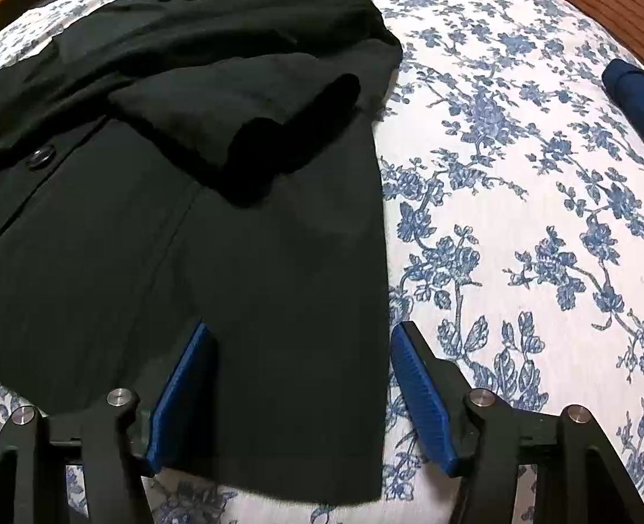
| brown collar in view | no |
| pixel of the coat | (200, 214) |
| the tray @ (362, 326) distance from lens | not in the image |
